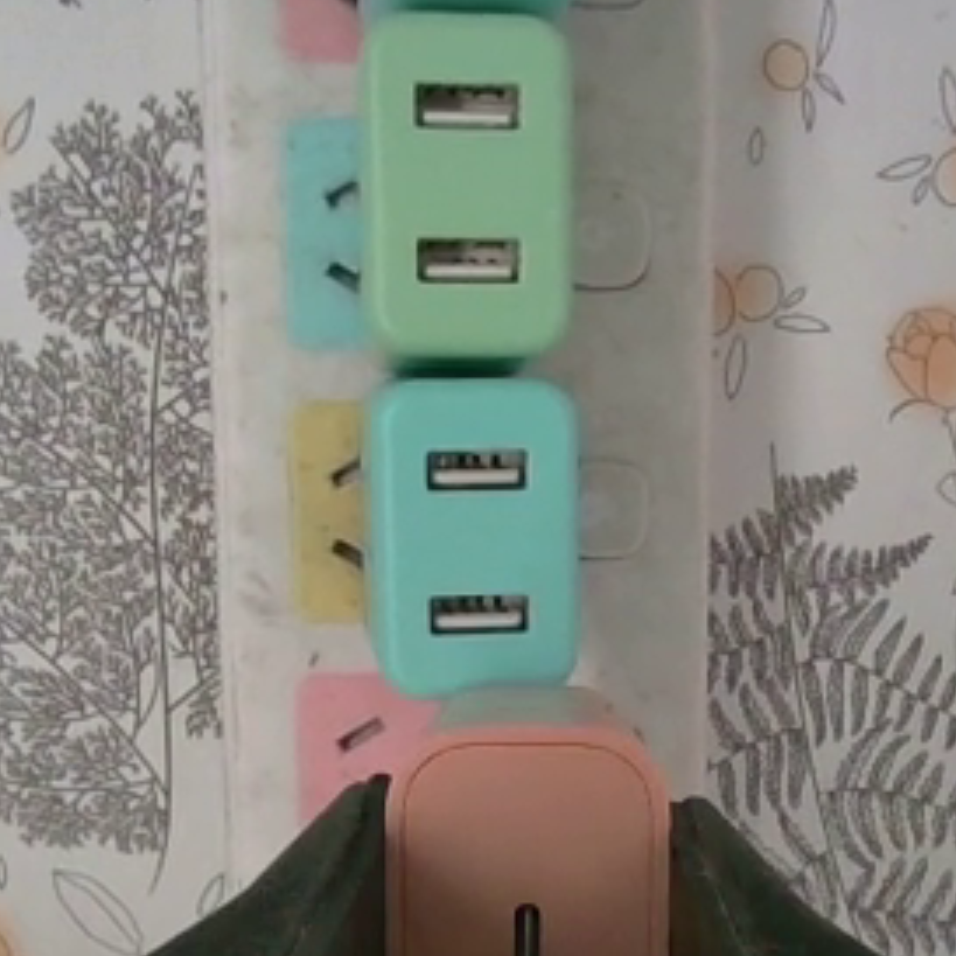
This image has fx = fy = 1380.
**Question:** in the photo, does the teal socket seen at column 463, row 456 have to go down or up to get to the plug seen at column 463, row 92?
**Answer:** up

**Question:** Suppose the fingers open to 4 cm. Is the plug too wide to slip between them?
**Answer:** No

